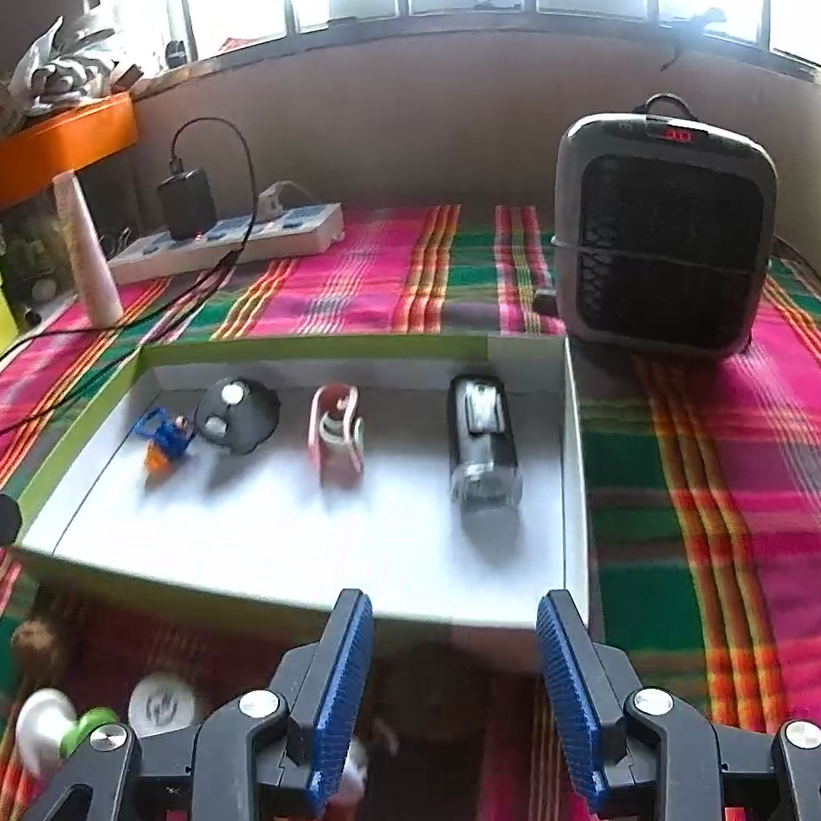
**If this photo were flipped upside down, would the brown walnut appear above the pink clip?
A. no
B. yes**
B

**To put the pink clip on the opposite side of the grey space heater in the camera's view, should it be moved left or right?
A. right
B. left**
A

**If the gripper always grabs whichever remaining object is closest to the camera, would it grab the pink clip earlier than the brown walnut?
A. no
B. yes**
A

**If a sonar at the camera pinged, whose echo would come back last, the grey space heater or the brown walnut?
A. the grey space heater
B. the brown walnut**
A

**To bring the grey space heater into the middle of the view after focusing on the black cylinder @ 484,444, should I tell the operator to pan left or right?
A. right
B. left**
A

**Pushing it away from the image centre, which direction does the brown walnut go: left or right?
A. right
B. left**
B

